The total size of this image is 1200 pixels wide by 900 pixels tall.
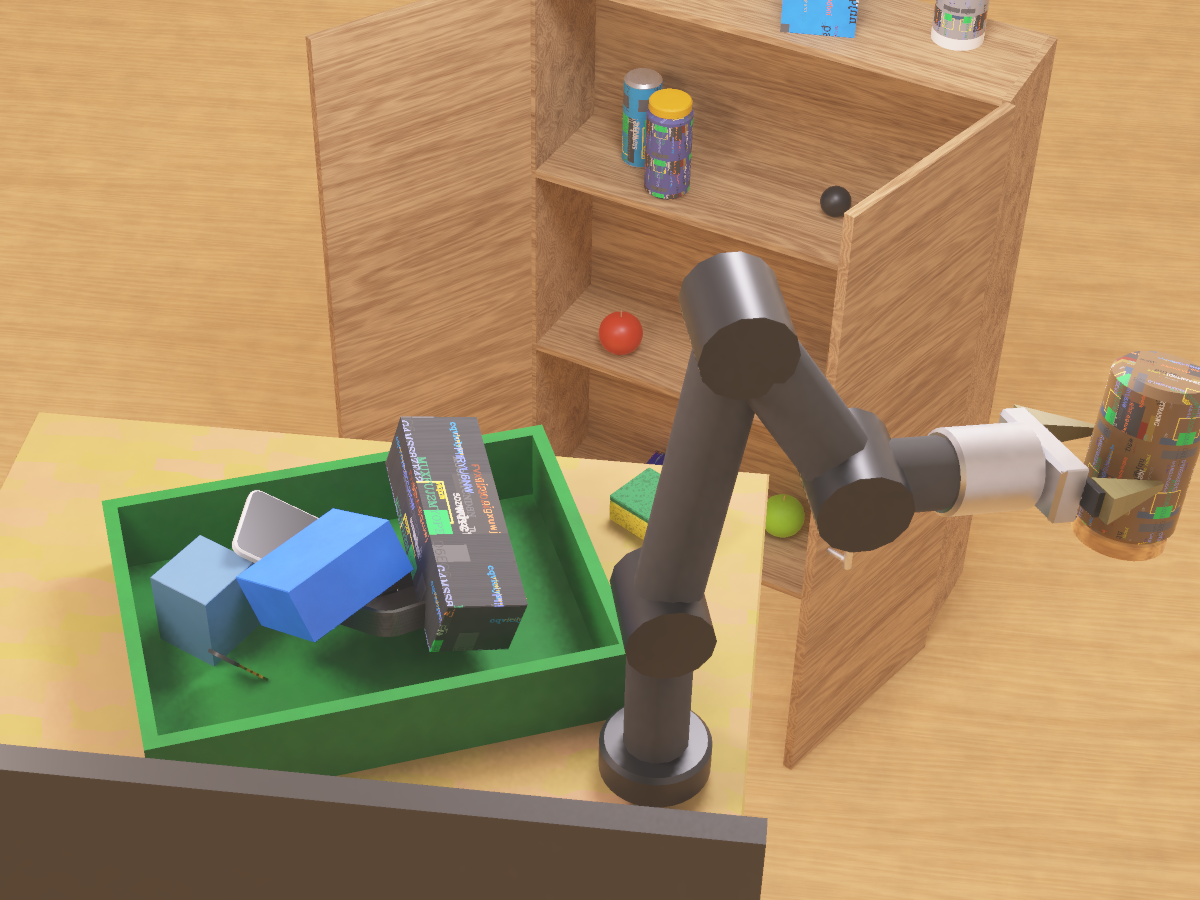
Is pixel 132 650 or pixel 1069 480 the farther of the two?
pixel 132 650

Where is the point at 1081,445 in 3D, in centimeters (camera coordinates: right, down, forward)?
(79.3, -0.7, 346.1)

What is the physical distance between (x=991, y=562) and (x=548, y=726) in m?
1.64

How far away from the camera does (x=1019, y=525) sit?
10.856 feet

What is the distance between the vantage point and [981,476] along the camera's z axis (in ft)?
4.86

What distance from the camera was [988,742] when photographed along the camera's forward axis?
2.96 metres

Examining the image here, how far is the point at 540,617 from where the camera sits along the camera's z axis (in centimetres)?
184.2

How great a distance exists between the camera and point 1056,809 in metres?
2.87

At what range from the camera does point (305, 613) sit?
66.20 inches

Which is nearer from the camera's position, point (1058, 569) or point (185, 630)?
point (185, 630)

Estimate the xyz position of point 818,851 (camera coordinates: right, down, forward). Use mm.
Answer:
(292, 537, 2808)

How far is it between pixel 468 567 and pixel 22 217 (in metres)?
2.44

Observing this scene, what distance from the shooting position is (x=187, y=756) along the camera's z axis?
164.1 cm

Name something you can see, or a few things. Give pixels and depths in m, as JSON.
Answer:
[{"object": "box", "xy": [324, 574], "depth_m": 1.689}]

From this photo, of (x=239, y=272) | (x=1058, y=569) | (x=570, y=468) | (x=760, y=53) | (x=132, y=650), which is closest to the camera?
(x=132, y=650)

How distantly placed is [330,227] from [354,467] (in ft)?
3.13

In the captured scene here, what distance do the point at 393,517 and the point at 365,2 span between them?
2838mm

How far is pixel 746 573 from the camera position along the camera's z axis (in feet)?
6.21
